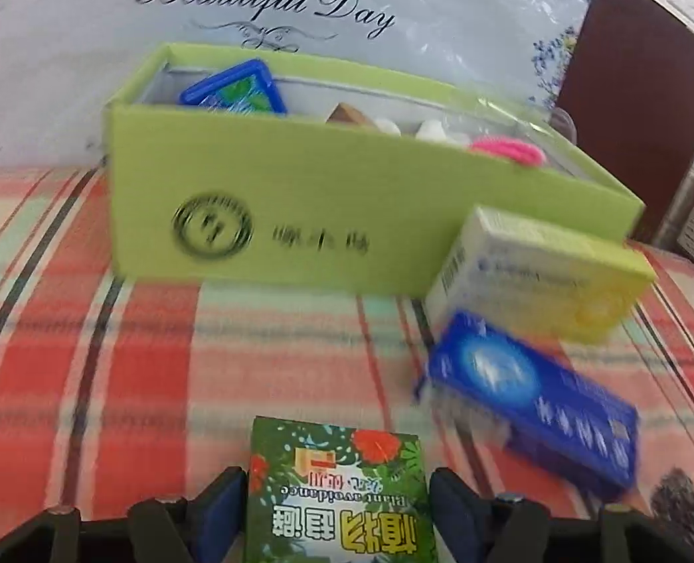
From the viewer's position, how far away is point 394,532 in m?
0.126

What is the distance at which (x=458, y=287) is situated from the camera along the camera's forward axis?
0.237 m

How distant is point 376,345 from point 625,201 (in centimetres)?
16.6

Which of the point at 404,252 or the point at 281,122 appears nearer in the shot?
the point at 281,122

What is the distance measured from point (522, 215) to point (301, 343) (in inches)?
5.06

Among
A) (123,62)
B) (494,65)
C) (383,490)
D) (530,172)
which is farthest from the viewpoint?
(494,65)

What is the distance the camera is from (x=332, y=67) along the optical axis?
33.0 cm

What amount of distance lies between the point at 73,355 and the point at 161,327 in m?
0.042

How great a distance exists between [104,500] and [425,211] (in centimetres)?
18.4

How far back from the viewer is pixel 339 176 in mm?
214

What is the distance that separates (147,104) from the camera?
23.9 centimetres

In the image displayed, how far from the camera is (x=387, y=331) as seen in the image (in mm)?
242

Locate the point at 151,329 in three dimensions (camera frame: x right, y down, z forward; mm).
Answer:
(-86, 19, 205)

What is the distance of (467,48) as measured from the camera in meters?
0.341

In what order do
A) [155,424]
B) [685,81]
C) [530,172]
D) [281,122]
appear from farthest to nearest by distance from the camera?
[685,81]
[530,172]
[281,122]
[155,424]

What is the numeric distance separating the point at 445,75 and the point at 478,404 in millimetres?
264

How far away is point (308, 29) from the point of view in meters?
0.314

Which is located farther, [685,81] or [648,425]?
[685,81]

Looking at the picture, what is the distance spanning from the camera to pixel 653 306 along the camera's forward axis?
356 mm

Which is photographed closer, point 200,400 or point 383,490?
point 383,490

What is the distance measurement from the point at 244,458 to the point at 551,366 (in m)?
0.152

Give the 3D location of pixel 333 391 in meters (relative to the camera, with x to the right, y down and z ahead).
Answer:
(-0.006, 0.046, 0.203)

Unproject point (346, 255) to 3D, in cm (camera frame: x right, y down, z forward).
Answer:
(0.0, -1.3, 24.2)
